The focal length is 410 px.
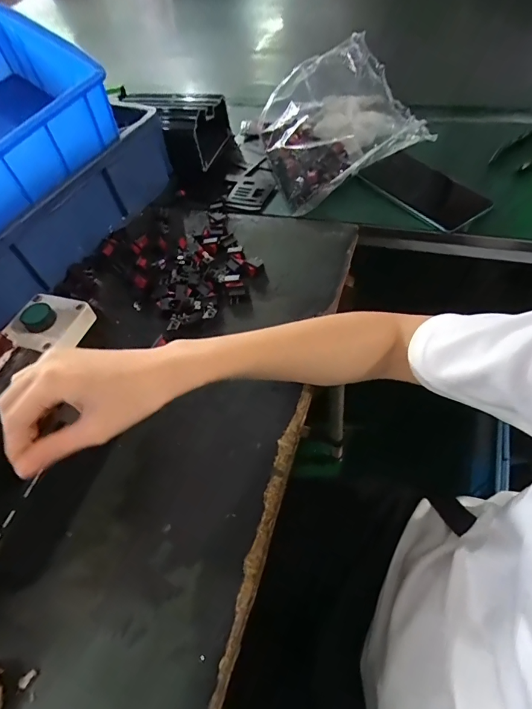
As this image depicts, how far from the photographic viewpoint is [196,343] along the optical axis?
31.8cm

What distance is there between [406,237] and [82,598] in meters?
0.483

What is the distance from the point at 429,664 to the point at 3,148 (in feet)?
1.933

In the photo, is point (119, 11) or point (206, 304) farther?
point (119, 11)

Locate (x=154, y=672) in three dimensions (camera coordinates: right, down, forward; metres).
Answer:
(-0.073, 0.210, 0.268)

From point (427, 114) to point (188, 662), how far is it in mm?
687

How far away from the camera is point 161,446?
363 mm

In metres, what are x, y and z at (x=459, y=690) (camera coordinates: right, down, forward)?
(0.142, 0.246, 0.298)

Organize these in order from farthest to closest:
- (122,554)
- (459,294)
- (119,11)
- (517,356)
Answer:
1. (119,11)
2. (459,294)
3. (122,554)
4. (517,356)

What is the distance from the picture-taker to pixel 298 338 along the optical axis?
13.17 inches

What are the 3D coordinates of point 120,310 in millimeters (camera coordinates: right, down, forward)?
(-164, -49, 459)

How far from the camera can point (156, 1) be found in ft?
3.964

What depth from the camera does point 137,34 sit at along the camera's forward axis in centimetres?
131.8

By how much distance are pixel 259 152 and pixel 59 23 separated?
128.9 centimetres

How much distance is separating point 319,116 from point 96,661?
632mm

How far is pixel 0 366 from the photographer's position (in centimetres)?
34.8

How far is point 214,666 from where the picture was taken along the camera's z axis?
0.266 meters

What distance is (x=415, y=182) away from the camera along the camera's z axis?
530 mm

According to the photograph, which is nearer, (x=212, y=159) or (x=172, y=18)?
(x=212, y=159)

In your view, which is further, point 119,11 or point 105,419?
point 119,11

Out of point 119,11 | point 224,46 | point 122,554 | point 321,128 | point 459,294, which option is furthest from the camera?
point 119,11

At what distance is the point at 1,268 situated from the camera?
42.3cm

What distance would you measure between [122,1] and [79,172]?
4.016 ft
